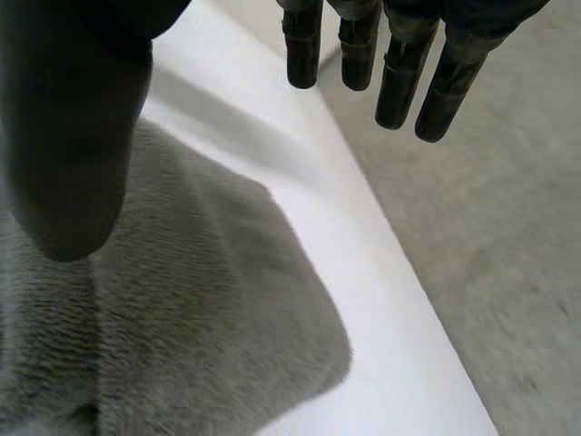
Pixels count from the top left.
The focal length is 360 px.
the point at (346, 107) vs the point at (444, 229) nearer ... The point at (444, 229)
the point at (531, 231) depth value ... 54.8 cm
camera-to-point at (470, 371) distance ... 56.5 cm
